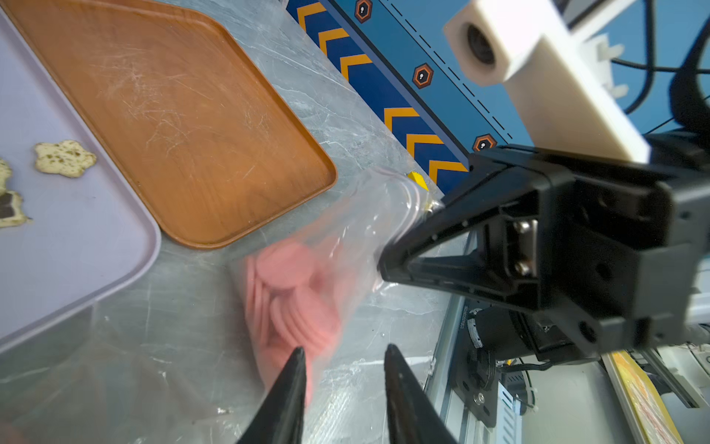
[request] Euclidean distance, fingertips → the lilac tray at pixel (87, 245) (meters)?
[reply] The gap is 0.192 meters.
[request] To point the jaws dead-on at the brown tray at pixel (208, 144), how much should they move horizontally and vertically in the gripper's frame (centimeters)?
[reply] Move the gripper 14.7 centimeters to the left and 3.4 centimeters up.
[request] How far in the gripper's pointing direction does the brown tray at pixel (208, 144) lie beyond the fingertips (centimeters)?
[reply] Approximately 20.5 centimeters.
